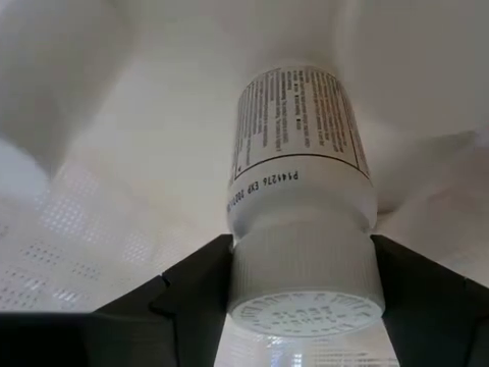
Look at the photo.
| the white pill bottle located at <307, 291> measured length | 9.0 centimeters. |
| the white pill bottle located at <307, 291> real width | 4.5 centimeters. |
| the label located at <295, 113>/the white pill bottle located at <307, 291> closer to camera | The white pill bottle. |
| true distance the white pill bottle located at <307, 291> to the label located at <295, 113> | 5.5 centimeters. |
